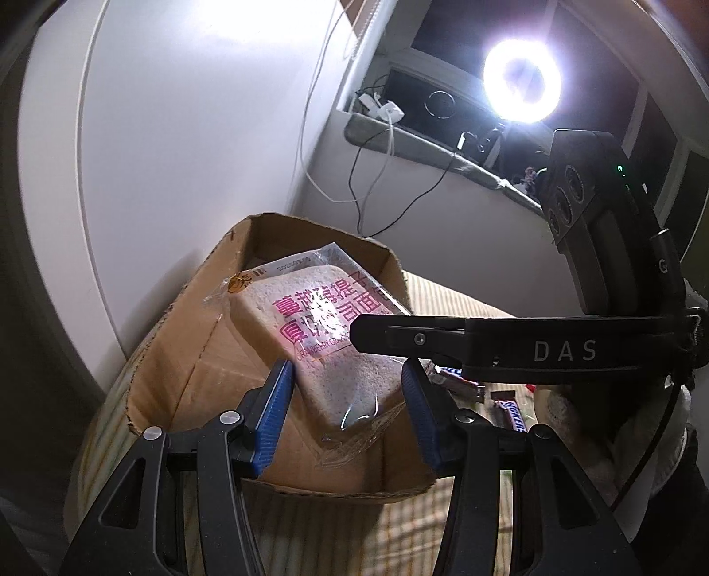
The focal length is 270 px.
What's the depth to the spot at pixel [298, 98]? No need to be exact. That's 33 centimetres.
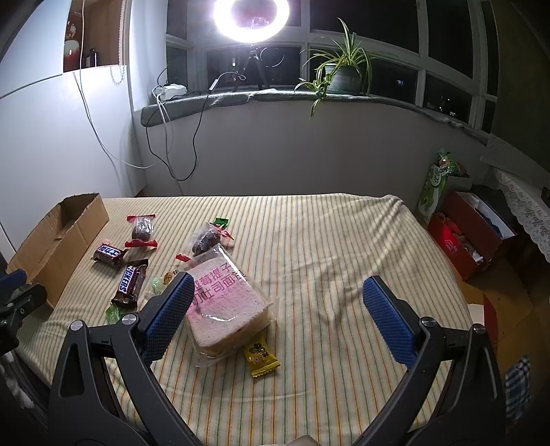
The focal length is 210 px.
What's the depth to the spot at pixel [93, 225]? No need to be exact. That's 30 centimetres.
